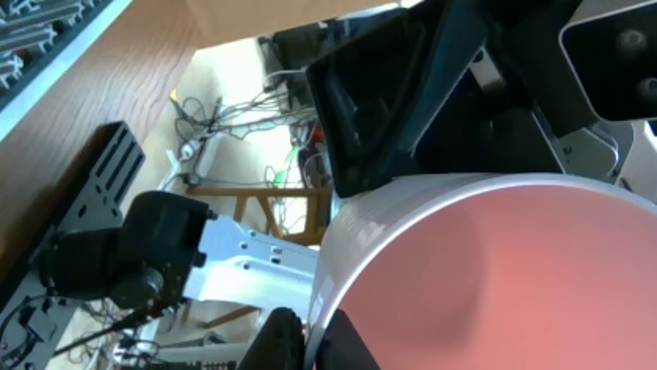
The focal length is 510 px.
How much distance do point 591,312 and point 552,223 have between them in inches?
0.82

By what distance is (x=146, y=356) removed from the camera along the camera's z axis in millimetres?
1969

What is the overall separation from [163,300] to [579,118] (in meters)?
0.35

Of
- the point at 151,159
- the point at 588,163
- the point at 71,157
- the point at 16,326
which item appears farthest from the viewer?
the point at 151,159

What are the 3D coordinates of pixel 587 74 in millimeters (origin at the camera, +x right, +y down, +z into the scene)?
(90, -39, 179)

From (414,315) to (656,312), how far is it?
50 mm

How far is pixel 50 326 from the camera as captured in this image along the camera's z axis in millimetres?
443

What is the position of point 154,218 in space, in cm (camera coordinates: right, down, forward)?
(-14.7, 2.8, 42.4)

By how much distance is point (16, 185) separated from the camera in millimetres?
453

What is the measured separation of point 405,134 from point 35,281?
16.50 inches

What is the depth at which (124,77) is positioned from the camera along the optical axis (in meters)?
0.64

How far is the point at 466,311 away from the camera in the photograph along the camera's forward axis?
0.13 m

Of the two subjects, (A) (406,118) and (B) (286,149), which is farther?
(B) (286,149)

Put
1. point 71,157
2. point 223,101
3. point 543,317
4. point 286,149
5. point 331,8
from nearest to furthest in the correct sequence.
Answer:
point 543,317
point 71,157
point 331,8
point 223,101
point 286,149

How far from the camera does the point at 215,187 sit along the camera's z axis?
9.042 ft

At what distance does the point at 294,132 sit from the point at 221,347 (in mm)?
2035

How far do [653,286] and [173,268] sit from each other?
1.208 feet

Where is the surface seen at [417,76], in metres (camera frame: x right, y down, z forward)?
(0.026, -0.032, 0.148)

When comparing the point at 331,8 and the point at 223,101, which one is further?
the point at 223,101

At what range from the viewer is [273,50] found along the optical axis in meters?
3.83

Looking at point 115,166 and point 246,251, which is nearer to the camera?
point 246,251

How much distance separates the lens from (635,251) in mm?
95

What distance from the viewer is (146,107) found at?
2.243 feet
